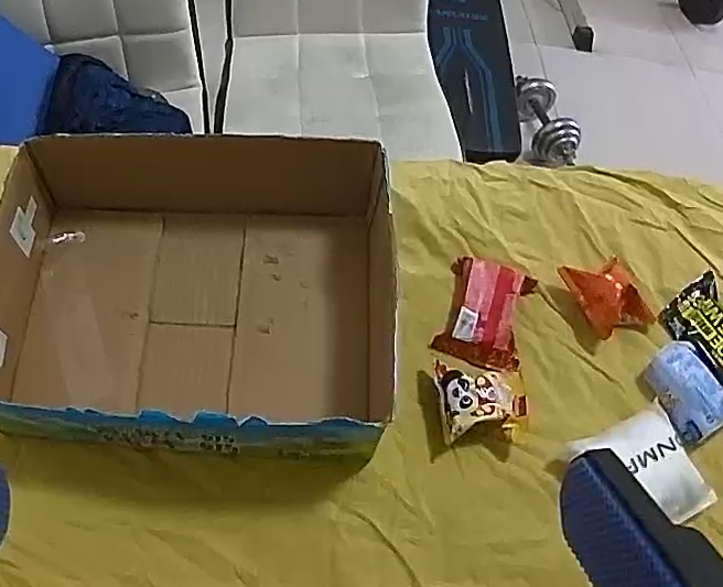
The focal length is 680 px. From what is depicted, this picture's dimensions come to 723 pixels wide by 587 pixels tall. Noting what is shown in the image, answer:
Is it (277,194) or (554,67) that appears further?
(554,67)

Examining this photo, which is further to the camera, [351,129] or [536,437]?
[351,129]

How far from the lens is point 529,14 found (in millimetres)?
2014

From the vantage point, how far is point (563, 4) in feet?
6.67

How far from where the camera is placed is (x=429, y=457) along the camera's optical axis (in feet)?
1.80

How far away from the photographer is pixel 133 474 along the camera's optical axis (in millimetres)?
513

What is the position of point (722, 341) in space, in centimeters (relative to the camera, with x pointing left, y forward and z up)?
(-36.1, 60.4, -5.2)

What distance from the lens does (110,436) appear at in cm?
48.7

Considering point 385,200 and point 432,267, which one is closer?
point 385,200

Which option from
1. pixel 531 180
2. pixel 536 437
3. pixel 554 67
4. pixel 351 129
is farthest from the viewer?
pixel 554 67

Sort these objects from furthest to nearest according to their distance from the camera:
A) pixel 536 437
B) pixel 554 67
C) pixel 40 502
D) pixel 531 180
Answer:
pixel 554 67 > pixel 531 180 > pixel 536 437 > pixel 40 502

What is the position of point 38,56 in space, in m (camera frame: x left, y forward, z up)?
(0.515, 0.949, 0.381)

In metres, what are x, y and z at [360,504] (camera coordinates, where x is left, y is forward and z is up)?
(-0.002, 0.523, -0.169)

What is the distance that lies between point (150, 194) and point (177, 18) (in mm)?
570

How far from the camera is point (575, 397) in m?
0.59

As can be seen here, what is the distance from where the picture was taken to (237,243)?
0.62 metres

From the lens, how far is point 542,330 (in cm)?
61.9

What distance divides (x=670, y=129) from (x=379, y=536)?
171.3 centimetres

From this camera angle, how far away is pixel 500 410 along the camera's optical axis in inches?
21.58

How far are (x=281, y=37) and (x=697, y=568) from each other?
127.4 cm

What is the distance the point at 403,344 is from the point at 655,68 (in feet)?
5.90

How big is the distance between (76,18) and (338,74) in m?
0.48

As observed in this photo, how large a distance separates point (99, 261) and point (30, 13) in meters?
0.64
